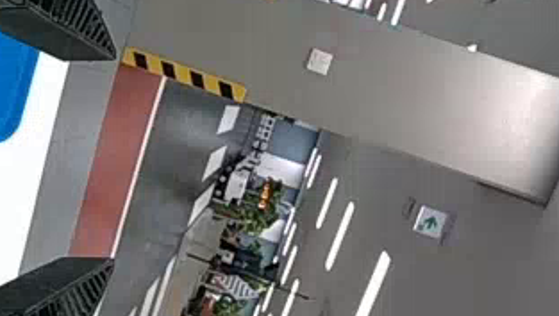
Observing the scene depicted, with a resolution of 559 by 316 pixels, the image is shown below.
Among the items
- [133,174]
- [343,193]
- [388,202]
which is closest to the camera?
[133,174]

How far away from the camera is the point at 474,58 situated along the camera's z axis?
226.5 cm

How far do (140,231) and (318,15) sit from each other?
9.903 feet

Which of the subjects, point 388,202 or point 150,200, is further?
point 388,202

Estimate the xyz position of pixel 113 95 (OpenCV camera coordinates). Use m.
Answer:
(-1.130, -0.426, 2.554)

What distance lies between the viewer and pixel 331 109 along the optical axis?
90.88 inches

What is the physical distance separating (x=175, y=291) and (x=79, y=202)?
594.3 centimetres

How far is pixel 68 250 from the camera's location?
99.86 inches

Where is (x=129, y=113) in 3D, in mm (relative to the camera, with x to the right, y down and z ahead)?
(-1148, -343, 2884)

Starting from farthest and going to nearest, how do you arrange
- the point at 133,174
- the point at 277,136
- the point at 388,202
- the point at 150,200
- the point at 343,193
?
the point at 277,136, the point at 343,193, the point at 388,202, the point at 150,200, the point at 133,174

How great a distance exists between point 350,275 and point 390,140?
3.719 m

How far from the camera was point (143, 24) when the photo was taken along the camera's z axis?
228.3 centimetres

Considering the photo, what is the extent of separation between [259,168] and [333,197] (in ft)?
22.875

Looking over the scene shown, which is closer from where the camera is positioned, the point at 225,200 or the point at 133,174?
the point at 133,174

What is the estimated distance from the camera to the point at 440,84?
2278mm

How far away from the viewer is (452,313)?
9.347ft

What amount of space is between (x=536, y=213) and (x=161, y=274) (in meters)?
5.199

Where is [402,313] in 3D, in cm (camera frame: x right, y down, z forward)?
(111.9, 142.0, 359.1)

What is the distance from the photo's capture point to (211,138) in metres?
6.547

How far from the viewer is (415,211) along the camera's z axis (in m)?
4.203

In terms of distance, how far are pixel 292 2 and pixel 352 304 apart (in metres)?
4.052

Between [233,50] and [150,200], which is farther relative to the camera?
[150,200]

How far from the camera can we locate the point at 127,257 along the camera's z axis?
3973 millimetres
